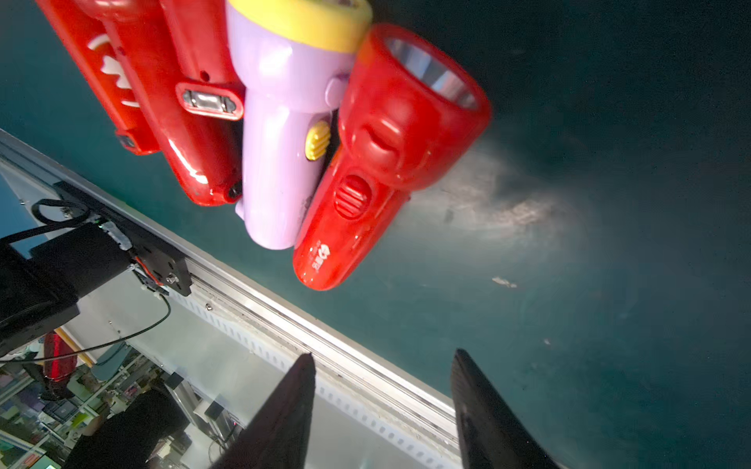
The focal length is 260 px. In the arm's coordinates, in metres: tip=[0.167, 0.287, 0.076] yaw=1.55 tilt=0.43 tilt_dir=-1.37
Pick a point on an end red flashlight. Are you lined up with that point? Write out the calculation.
End red flashlight: pixel (365, 162)
Where the gripper would land: (434, 258)
Offset right in the image: about -0.018 m
Offset up in the image: about 0.066 m
Image right, in the arm's axes = (cos(yaw), sin(yaw)) = (cos(1.55), sin(1.55)) = (0.021, 1.000)
Image up, in the arm's axes = (-sin(yaw), cos(yaw)) = (-1.000, 0.021)
Move = offset right * image right + offset up * image up = -0.018 * (0.021, 1.000) + 0.066 * (-1.000, 0.021) = (-0.066, -0.017) m
Goal = tip + move = (0.167, 0.287) + (-0.066, -0.017) = (0.101, 0.270) m
Distance to move = sqrt((-0.066)^2 + (-0.017)^2) = 0.068 m
Lined up (within 0.02 m)? 0.068 >= 0.02, so no
